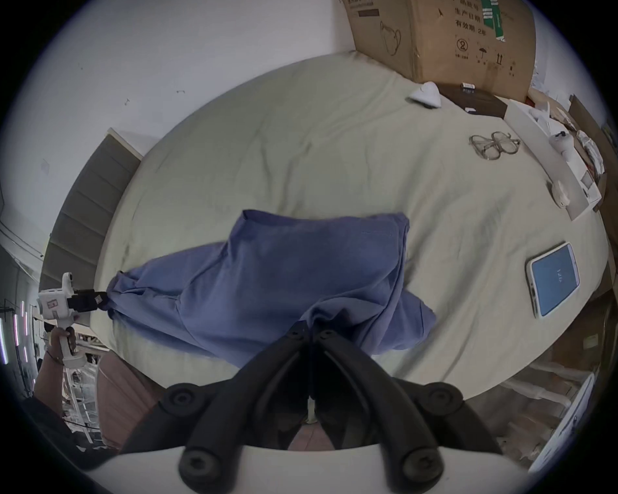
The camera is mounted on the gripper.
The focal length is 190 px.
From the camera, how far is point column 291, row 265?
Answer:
18.5 cm.
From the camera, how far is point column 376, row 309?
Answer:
13.5 cm.
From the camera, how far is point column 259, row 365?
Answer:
6.2 cm.
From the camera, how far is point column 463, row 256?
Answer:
14.8 cm.
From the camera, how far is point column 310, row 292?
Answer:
16.7 cm.
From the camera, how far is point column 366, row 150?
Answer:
23.3 cm.
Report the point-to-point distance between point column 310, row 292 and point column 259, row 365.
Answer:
10.7 cm.
